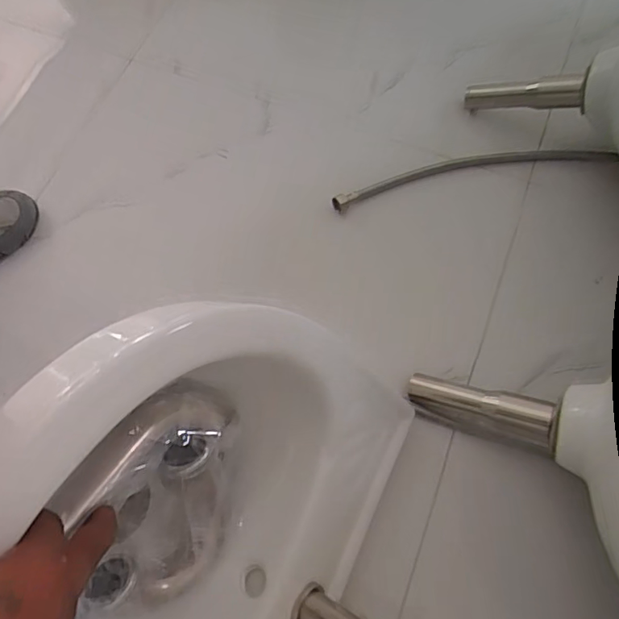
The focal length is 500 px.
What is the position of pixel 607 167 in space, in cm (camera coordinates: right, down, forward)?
(39.4, -18.8, 65.8)

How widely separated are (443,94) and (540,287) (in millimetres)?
344

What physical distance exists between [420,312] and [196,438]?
13.51 inches

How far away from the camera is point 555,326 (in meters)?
0.606

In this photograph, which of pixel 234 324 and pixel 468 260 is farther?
pixel 468 260

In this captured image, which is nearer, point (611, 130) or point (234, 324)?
point (234, 324)

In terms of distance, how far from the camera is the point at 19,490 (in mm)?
240

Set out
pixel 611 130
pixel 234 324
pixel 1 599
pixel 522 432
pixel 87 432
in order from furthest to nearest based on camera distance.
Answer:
pixel 611 130 > pixel 522 432 > pixel 234 324 > pixel 87 432 > pixel 1 599

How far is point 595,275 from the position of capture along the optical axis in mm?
628

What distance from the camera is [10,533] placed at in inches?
9.18

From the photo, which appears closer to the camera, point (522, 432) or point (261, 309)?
point (261, 309)

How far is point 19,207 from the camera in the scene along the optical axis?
0.620 metres

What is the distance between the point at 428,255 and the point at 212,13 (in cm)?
84.6

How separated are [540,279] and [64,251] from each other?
24.05 inches

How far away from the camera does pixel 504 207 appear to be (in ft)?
2.148

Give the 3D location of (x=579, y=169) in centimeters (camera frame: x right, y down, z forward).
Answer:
(36.1, -18.7, 66.6)

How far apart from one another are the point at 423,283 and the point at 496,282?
91 mm

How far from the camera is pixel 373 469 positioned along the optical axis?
1.613ft

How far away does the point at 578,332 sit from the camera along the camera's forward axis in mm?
599

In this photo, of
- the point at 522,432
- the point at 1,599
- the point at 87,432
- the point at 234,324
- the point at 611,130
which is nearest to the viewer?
the point at 1,599

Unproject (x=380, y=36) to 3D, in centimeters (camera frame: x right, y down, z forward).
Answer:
(12.4, -47.6, 86.8)

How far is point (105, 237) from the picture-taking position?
660 millimetres

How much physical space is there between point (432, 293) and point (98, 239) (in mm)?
439
